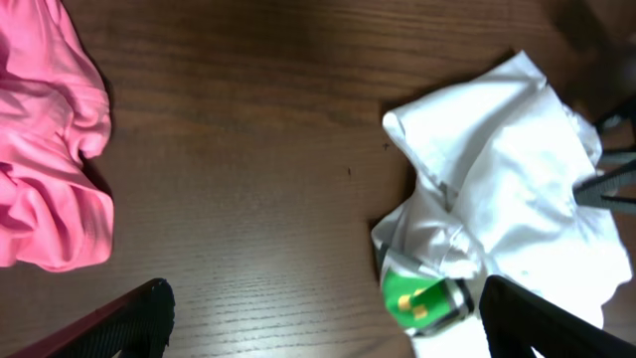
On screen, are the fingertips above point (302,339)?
Yes.

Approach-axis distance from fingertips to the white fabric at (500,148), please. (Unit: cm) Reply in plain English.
Counting only the direction the gripper points, the white fabric at (500,148) is ahead of the jaw tips by 15.6 cm.

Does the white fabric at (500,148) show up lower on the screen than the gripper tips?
No.

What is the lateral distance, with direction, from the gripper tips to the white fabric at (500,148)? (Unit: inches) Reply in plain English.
The left/right displacement of the white fabric at (500,148) relative to the tool tip is 5.3 in right.

